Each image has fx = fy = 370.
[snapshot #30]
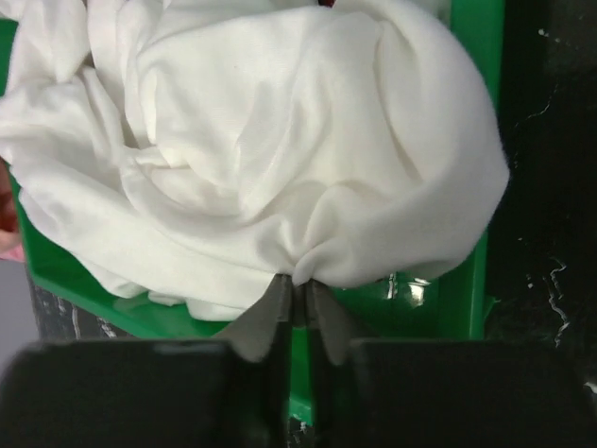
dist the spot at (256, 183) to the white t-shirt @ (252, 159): 1 centimetre.
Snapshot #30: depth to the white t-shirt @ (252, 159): 15 centimetres.
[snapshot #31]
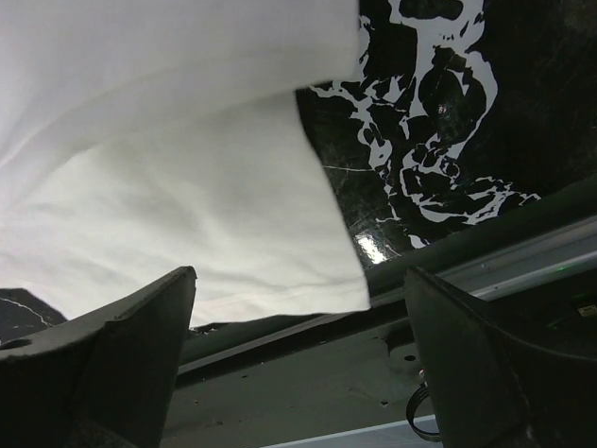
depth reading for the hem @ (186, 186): 16 centimetres.
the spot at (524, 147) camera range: 13 centimetres.
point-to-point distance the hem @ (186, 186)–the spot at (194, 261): 5 centimetres.
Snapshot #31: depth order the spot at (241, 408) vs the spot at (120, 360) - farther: The spot at (241, 408).
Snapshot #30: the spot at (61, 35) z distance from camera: 22 centimetres.
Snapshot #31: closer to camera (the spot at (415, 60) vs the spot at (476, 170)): The spot at (415, 60).
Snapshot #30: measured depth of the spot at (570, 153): 13 centimetres.
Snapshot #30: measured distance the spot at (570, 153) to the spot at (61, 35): 26 centimetres.
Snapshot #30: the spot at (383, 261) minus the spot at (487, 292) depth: -4 centimetres.
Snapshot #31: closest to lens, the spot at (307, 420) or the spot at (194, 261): The spot at (194, 261).
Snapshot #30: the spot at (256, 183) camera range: 15 centimetres.
